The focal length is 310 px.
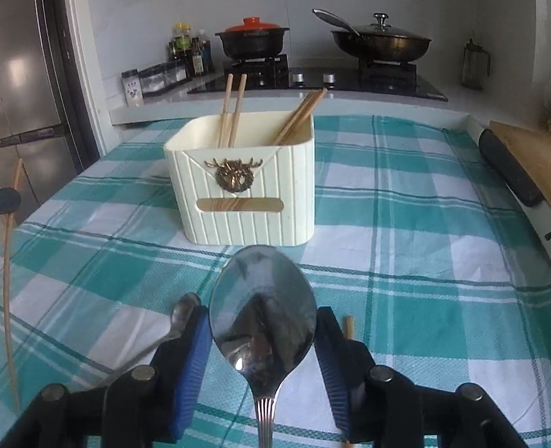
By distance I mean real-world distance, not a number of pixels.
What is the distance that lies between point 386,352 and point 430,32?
1223mm

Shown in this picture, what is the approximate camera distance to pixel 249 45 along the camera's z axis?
868mm

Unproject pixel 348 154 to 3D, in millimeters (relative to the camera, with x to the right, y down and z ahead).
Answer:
(134, -128, 554)

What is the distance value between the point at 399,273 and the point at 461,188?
0.239 metres

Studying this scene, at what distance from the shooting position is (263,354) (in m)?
0.109

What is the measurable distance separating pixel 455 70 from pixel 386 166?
891 millimetres

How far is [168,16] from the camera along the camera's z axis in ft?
3.394

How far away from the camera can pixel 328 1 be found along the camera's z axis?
983 millimetres

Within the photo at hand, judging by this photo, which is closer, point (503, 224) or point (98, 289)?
point (98, 289)

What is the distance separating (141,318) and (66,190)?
0.422 m

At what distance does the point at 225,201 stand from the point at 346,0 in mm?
1108

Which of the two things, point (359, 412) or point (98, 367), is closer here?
point (359, 412)

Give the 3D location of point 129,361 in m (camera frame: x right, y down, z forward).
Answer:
(-0.130, 0.123, 0.239)

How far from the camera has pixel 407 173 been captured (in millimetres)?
486

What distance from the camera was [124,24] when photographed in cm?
81.0

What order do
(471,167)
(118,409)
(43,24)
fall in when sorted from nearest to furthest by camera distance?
1. (118,409)
2. (471,167)
3. (43,24)

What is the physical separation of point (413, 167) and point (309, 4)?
925mm

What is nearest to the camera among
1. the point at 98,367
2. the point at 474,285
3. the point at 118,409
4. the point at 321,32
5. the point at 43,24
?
the point at 118,409

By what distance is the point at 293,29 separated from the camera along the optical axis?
1086mm

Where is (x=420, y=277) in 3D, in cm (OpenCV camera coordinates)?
(15.3, 5.6, 30.2)

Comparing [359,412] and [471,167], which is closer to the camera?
[359,412]

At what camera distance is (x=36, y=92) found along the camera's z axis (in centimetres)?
78.8

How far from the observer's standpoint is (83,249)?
1.232 feet
